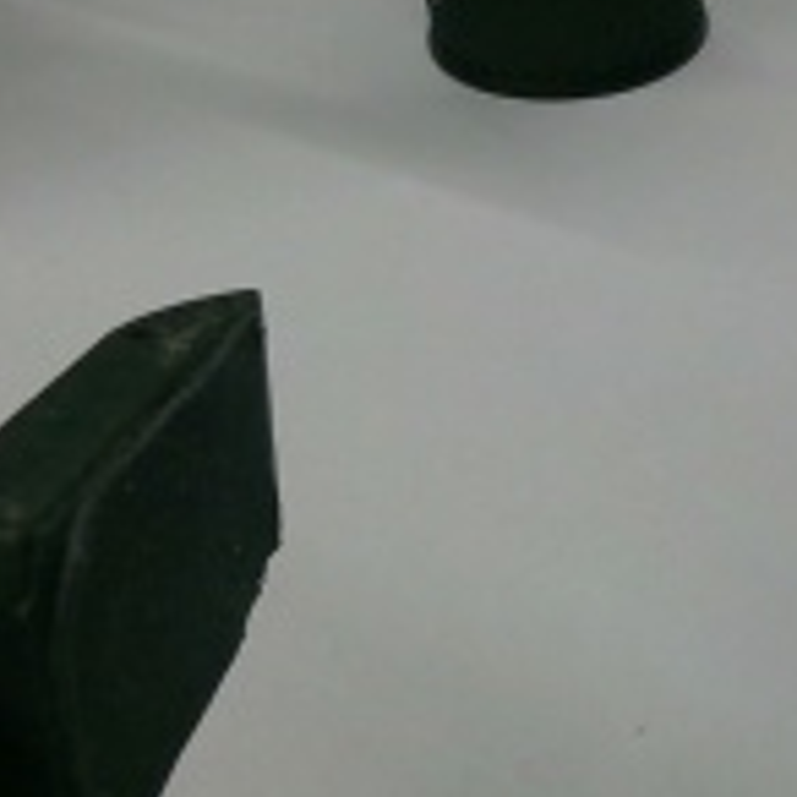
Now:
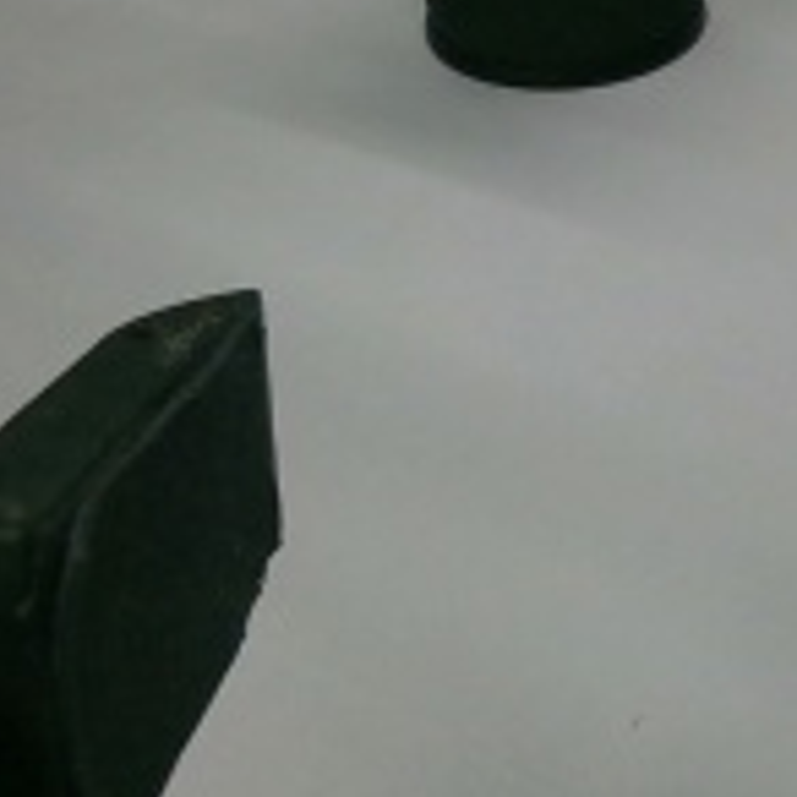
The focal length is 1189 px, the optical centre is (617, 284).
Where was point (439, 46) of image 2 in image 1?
[442, 57]
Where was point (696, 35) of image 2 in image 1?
[696, 45]
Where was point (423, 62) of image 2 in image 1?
[425, 73]
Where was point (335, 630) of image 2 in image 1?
[341, 639]
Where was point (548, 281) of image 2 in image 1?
[552, 290]
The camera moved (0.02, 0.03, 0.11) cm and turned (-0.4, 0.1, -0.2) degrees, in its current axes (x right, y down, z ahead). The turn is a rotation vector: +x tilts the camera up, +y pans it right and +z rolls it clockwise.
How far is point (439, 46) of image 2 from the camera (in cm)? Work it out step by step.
In image 1: (442, 57)
Lens distortion: small
Corrected for the turn = (442, 57) rotated by (0.4, -0.1, 0.2) degrees = (440, 48)
Disparity in y = 48 − 46 = 2 px, too small to triangulate
Estimated depth ≈ 33.7 cm
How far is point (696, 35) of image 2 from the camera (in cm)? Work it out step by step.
In image 1: (696, 45)
Lens distortion: small
Corrected for the turn = (696, 45) rotated by (0.4, -0.1, 0.2) degrees = (695, 37)
Disparity in y = 37 − 35 = 2 px, too small to triangulate
Estimated depth ≈ 34.1 cm
